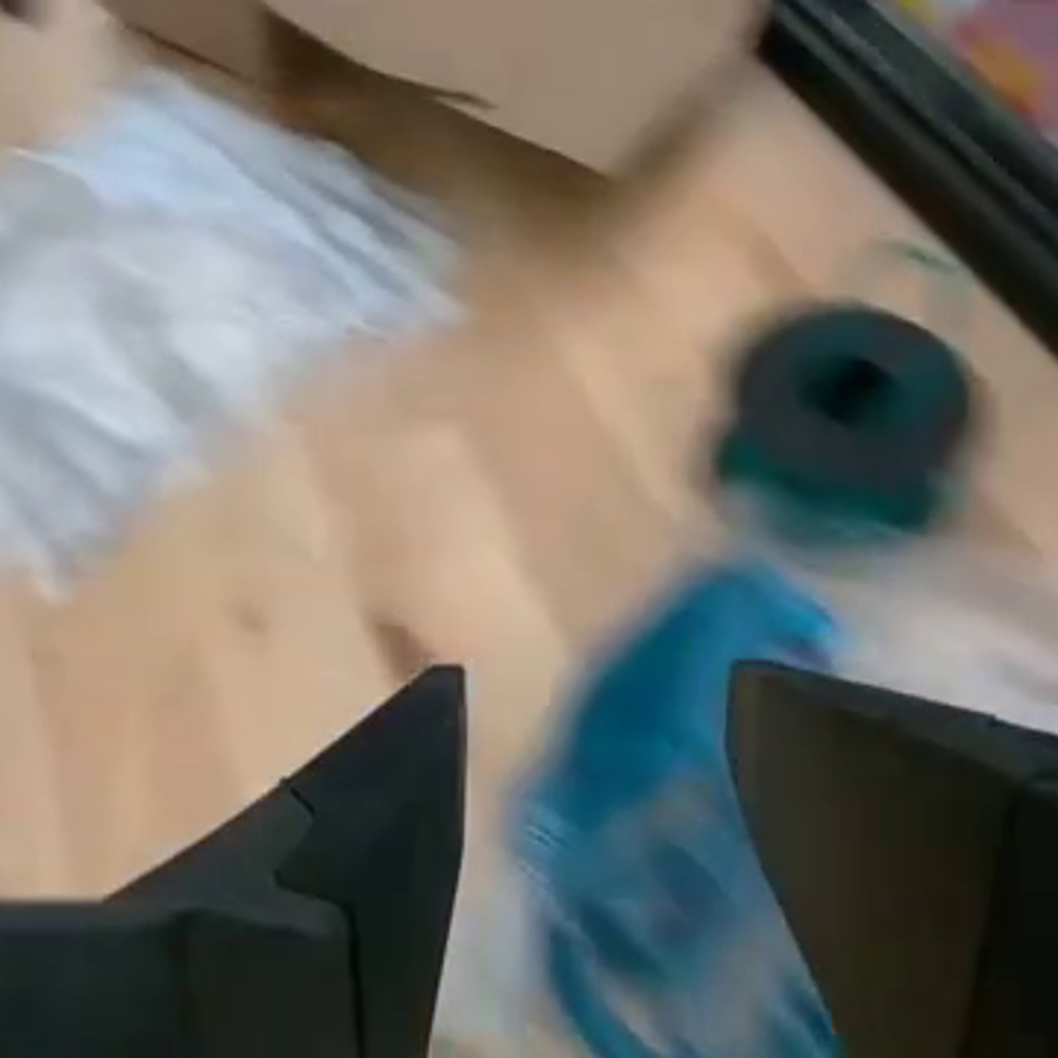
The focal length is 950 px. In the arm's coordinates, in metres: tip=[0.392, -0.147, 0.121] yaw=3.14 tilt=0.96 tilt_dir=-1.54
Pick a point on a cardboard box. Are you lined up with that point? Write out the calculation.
Cardboard box: pixel (571, 72)
Spot straight below the gripper: (587, 896)
Offset right in the picture ≈ 0.007 m
Offset up in the picture ≈ 0.269 m
Picture right, in the arm's axes = (cos(yaw), sin(yaw)) = (cos(3.14), sin(3.14)) = (-1.000, 0.002)
Picture up, in the arm's axes = (-sin(yaw), cos(yaw)) = (-0.002, -1.000)
Move = offset right × picture right + offset up × picture up = 0.007 × (-1.000, 0.002) + 0.269 × (-0.002, -1.000) = (-0.008, -0.269) m
New position = tip + move = (0.392, -0.147) + (-0.008, -0.269) = (0.384, -0.416) m
Length of the move = √((-0.008)² + (-0.269)²) = 0.269 m
Lined up (within 0.02 m)? 0.269 ≥ 0.02, so no
